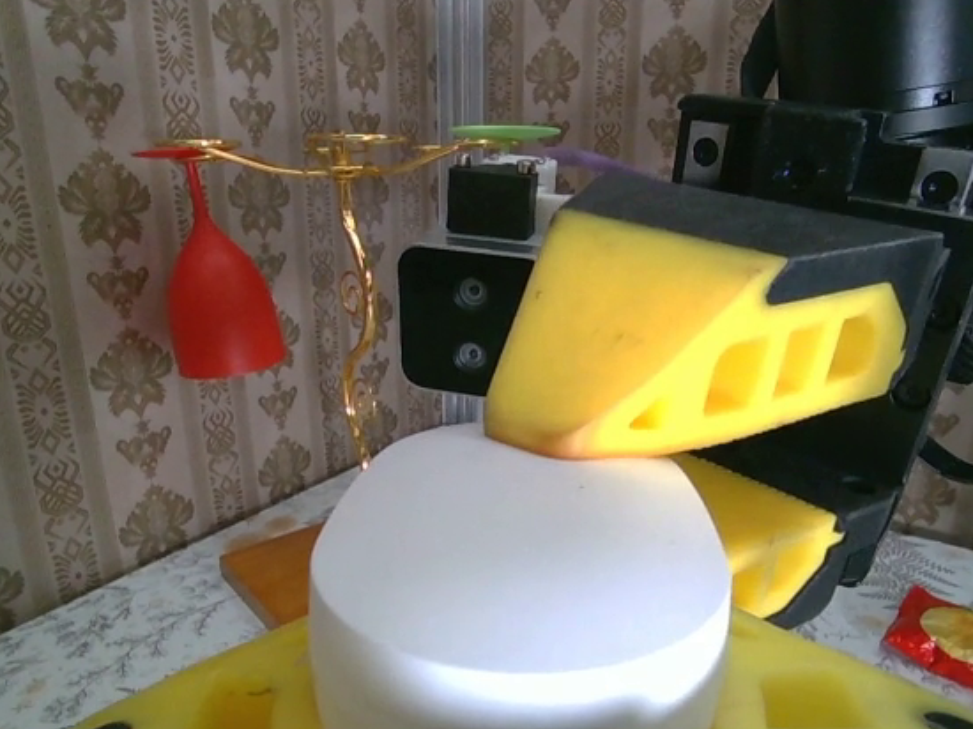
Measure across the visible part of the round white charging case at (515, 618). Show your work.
True size ~ 3.6 cm
Edges: (310, 618), (727, 618)
Size in the image = 727 - 310 = 417 px
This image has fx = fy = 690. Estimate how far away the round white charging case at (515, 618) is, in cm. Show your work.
Depth = focal length * true size / size in the image = 690 * 3.6 / 417 = 6.0 cm
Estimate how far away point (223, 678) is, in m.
0.070
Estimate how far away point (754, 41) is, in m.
0.214
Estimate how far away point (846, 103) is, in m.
0.178
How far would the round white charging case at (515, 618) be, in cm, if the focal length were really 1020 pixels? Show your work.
Depth = focal length * true size / size in the image = 1020 * 3.6 / 417 = 8.8 cm
